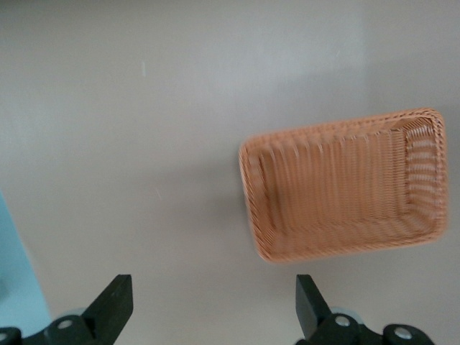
- How far left/right must the TCP travel to sit in line with the brown basket at <338, 187>? Use cm.
- Right 21.7 cm
- I'm the arm. In my wrist camera, how far is the brown basket at <338, 187> above or below where I'm pointing? Use cm.
- Up 0.6 cm
- Let me know the depth of the brown basket at <338, 187>. Use cm.
- 54.4 cm
